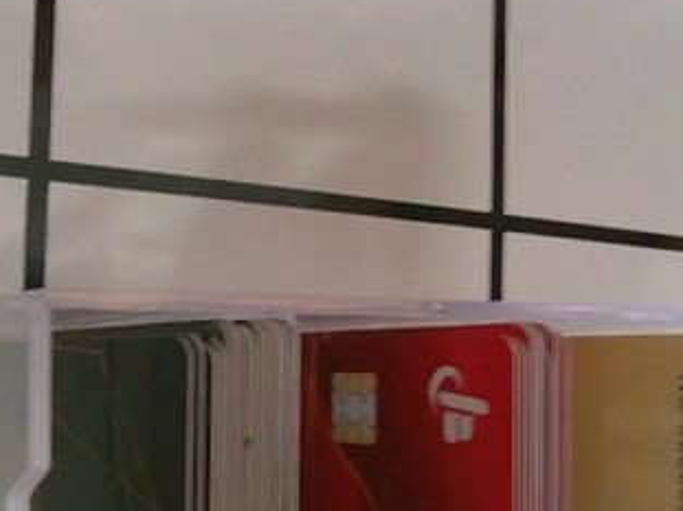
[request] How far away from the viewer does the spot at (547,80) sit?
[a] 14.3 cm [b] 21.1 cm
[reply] b
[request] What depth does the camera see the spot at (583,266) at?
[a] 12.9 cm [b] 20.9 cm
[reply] b
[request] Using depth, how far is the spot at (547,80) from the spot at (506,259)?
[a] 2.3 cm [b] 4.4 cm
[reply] b
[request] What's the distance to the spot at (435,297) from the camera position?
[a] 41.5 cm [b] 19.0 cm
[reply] b
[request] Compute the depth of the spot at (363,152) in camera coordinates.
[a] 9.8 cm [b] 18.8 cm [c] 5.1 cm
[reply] b
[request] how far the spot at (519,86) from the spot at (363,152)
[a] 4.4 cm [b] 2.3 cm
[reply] a
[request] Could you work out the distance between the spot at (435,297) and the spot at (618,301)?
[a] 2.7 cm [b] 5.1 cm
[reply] b
